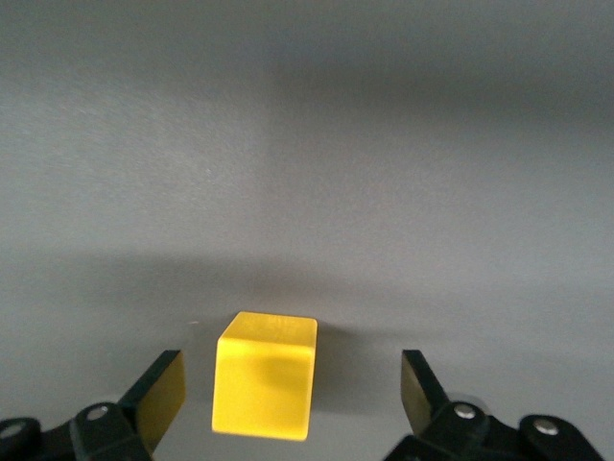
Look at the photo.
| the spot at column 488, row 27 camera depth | 22 cm |
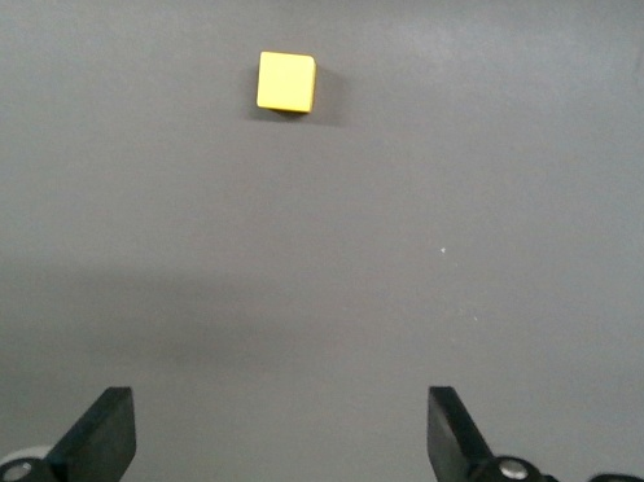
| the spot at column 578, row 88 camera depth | 51 cm |
